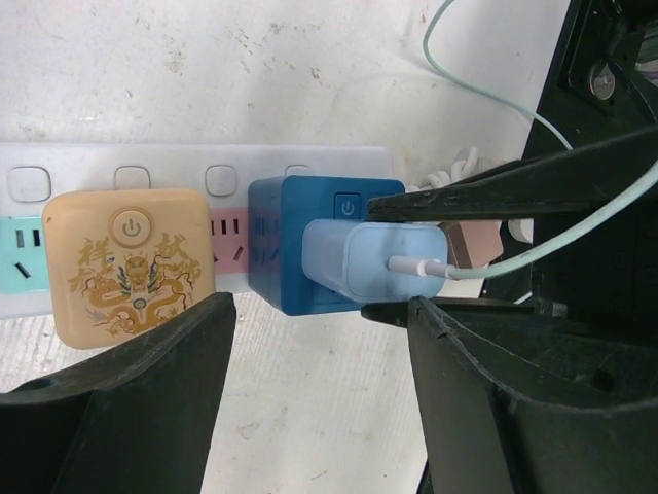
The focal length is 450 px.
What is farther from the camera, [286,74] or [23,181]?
[286,74]

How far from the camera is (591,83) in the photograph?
355mm

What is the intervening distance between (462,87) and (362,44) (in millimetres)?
81

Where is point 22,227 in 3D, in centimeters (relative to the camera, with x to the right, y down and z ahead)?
(-13.6, -0.8, 19.7)

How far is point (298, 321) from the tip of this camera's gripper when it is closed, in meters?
0.14

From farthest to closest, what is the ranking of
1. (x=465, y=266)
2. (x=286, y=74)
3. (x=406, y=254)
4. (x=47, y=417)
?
(x=465, y=266) > (x=286, y=74) > (x=406, y=254) > (x=47, y=417)

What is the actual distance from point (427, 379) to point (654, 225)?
0.09m

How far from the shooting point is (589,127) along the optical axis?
0.36 meters

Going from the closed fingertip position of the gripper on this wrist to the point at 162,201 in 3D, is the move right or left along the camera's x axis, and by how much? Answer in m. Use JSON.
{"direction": "left", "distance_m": 0.058}

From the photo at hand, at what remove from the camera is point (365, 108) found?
288mm

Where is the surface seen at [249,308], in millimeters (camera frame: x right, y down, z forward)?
(-48, 37, 271)

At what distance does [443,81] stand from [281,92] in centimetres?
11.8

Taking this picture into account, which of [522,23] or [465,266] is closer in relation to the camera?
[465,266]

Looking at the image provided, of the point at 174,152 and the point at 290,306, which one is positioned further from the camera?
the point at 174,152

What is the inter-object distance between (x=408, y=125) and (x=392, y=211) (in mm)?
159

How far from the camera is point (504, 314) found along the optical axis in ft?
0.52

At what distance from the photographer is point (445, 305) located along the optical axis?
0.534ft

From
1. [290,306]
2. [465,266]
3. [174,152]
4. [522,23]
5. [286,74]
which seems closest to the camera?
[290,306]

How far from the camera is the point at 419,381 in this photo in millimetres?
126

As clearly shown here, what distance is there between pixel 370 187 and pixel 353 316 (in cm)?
13.4

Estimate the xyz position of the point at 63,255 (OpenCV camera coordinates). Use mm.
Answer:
(-91, 3, 152)

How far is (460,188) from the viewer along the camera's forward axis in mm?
151

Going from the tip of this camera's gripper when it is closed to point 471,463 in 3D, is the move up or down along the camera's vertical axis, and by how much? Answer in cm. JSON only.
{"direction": "down", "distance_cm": 2.0}

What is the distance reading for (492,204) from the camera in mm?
145

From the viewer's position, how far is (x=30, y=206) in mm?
199

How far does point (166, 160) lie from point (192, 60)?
0.06m

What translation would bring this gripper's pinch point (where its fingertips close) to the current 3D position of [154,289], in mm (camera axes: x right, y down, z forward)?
(-61, -3, 16)
